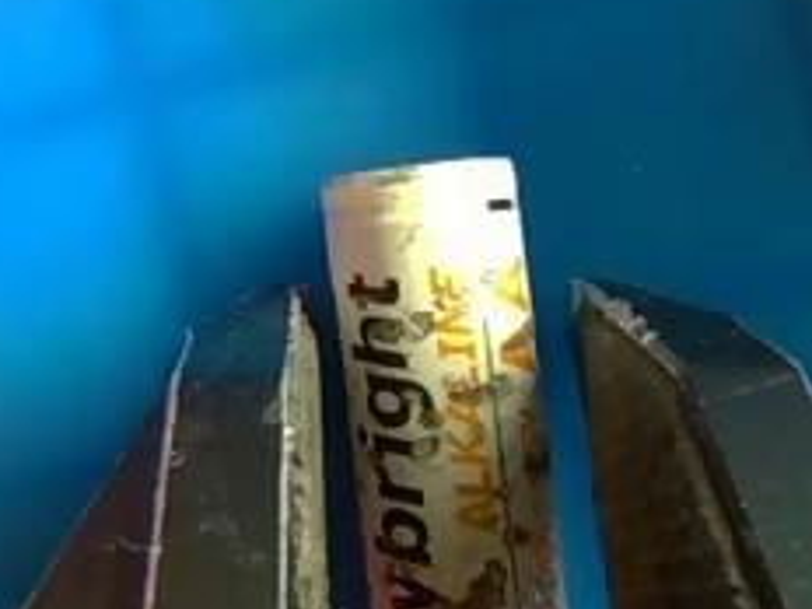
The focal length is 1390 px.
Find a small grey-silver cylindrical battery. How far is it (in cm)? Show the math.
Location: (460, 502)
Opposite edges: (362, 527), (546, 505)
Apparent size = √((546 - 362)² + (527 - 505)²) = 185 px
Real size ≈ 1.3 cm
Distance = focal length × real size / apparent size = 1390 × 1.3 / 185 = 9.8 cm
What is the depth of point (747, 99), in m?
0.10
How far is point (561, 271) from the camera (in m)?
0.10
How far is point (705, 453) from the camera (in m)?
0.07
